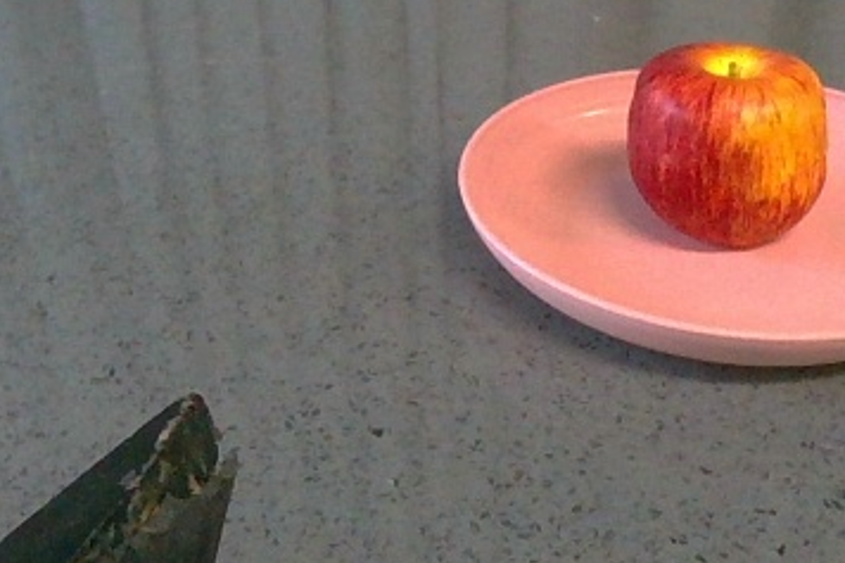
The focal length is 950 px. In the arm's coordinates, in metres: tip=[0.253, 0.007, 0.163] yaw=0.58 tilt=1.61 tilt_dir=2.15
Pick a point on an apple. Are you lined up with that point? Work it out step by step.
Apple: at (727, 117)
Going straight down, the gripper lands: below the picture
Error right in the picture ≈ 0.062 m
Error up in the picture ≈ 0.202 m
Picture right, in the arm's axes = (cos(yaw), sin(yaw)) = (cos(0.58), sin(0.58)) = (0.836, 0.548)
Picture up, in the arm's axes = (-sin(yaw), cos(yaw)) = (-0.548, 0.836)
Move = error right · picture right + error up · picture up = 0.062 · (0.836, 0.548) + 0.202 · (-0.548, 0.836) = (-0.059, 0.203) m
New position = tip + move = (0.253, 0.007) + (-0.059, 0.203) = (0.194, 0.210) m
Distance to move = √((-0.059)² + 0.203²) = 0.211 m
Lined up (within 0.02 m)? 0.211 ≥ 0.02, so no
